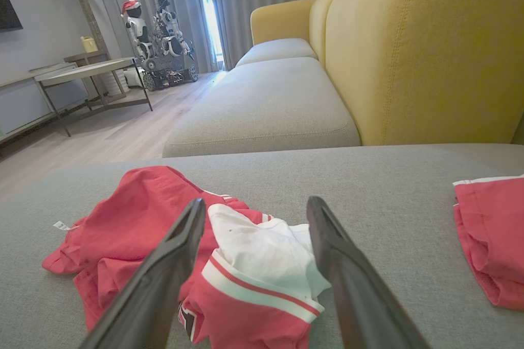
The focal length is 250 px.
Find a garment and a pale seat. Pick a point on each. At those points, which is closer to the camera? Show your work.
Garment: pixel (250, 307), depth ≈ 17.6 cm
Pale seat: pixel (273, 108), depth ≈ 75.8 cm
Comparison: 17.6 < 75.8
Answer: garment
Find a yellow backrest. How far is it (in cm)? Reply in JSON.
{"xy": [437, 44], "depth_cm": 45.4}
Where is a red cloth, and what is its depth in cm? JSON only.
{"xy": [516, 214], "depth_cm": 23.2}
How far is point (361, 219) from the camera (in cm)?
29.3
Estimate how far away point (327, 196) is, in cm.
33.4
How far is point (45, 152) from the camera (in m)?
1.859
